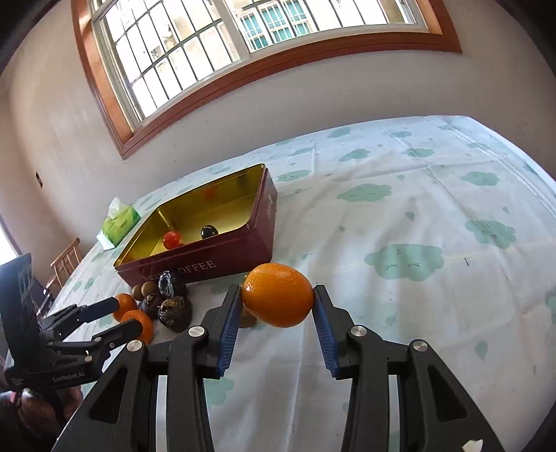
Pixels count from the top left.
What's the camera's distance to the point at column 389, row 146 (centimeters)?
Around 34.2cm.
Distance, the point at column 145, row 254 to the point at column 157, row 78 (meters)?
The distance is about 1.040m.
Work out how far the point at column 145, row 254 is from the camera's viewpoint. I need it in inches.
I'd say 12.6in.
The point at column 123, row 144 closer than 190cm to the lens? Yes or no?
Yes.
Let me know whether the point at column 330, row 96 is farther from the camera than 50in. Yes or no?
No.
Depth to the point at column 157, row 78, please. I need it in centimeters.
75.6cm.
